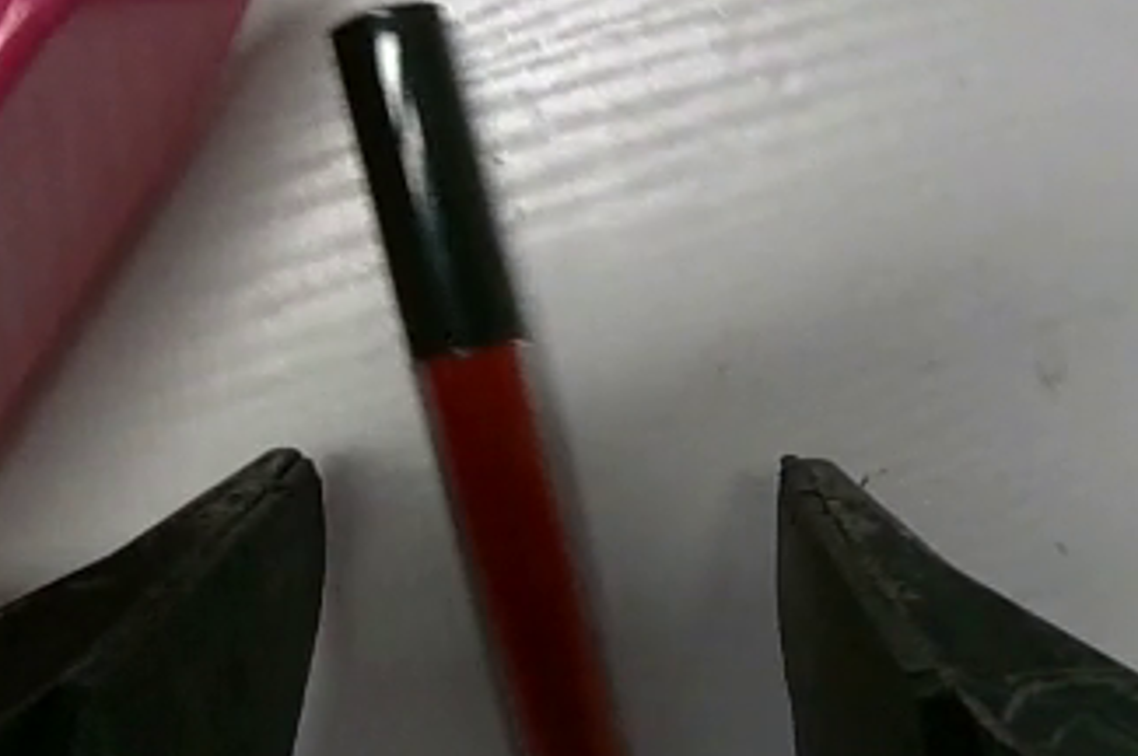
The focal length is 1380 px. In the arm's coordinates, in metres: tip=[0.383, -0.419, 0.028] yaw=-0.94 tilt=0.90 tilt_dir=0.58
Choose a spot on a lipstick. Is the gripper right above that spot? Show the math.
Lipstick: at (491, 460)
Spot straight below the gripper: (543, 482)
Gap right in the picture ≈ -0.006 m
Gap up in the picture ≈ 0.003 m
Picture right, in the arm's axes = (cos(yaw), sin(yaw)) = (cos(-0.94), sin(-0.94)) = (0.590, -0.808)
Picture up, in the arm's axes = (-sin(yaw), cos(yaw)) = (0.808, 0.590)
Move = gap right * picture right + gap up * picture up = -0.006 * (0.590, -0.808) + 0.003 * (0.808, 0.590) = (-0.001, 0.007) m
Target = tip + move = (0.383, -0.419) + (-0.001, 0.007) = (0.382, -0.412) m
Distance to move = sqrt((-0.001)^2 + 0.007^2) = 0.007 m
Lined up (within 0.02 m)? 0.007 < 0.02, so yes
